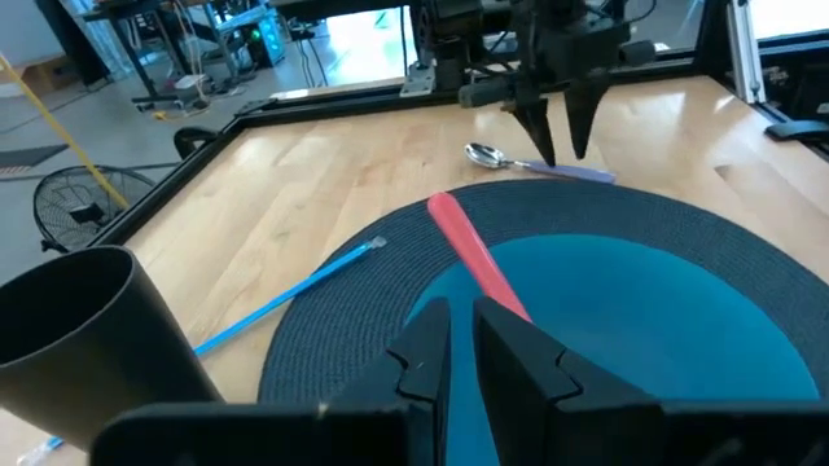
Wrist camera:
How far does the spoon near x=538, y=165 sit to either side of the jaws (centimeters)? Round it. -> right: 12 cm
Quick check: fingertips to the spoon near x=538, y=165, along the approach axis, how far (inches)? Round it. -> 14 in
